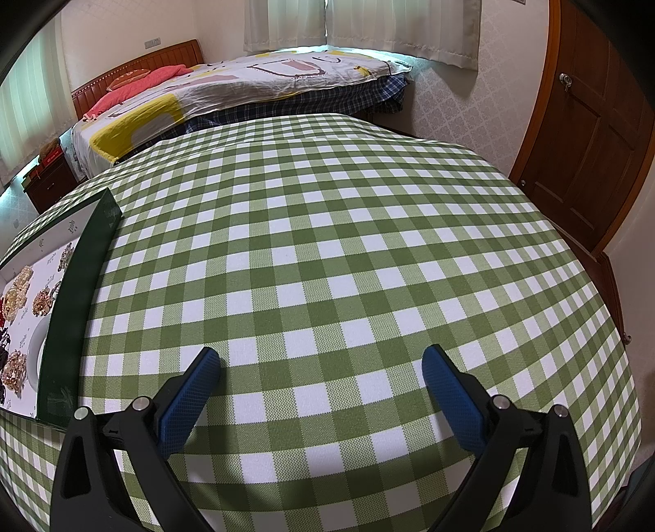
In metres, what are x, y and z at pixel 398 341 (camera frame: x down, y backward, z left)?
(0.030, -0.119, -0.040)

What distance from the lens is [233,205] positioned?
0.186 m

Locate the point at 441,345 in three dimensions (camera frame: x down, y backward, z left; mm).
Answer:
(33, -117, -64)

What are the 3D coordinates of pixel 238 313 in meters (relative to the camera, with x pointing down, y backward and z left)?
(0.017, -0.130, 0.044)

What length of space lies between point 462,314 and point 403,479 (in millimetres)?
94

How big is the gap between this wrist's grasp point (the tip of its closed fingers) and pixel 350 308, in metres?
0.027

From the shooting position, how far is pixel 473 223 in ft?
0.570

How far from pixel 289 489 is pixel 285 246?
0.136m

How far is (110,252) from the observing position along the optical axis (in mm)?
163

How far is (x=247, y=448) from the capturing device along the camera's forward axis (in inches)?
3.52

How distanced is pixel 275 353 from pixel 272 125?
1.224ft

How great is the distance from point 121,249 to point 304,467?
210 mm

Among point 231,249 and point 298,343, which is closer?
point 298,343

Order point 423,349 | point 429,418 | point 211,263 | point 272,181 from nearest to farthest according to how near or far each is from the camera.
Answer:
point 429,418
point 423,349
point 211,263
point 272,181

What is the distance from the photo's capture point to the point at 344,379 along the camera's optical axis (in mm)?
109

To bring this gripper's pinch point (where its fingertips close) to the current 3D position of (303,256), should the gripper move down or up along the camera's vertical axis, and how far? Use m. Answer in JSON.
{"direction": "up", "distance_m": 0.052}

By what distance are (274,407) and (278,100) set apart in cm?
75.9

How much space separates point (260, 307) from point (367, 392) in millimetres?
70

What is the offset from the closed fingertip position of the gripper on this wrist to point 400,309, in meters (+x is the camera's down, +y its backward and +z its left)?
(-0.021, -0.001, -0.043)

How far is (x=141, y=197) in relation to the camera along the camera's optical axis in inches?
8.15

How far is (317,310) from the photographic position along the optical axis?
0.131 metres

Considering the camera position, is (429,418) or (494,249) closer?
(429,418)

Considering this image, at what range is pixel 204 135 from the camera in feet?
1.119

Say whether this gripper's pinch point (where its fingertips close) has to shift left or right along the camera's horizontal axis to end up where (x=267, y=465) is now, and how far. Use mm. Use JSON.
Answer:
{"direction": "left", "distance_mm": 23}

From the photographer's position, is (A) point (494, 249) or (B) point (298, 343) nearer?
(B) point (298, 343)

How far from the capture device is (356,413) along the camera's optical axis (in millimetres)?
99

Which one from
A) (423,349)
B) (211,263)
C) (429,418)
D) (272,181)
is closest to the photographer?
(429,418)
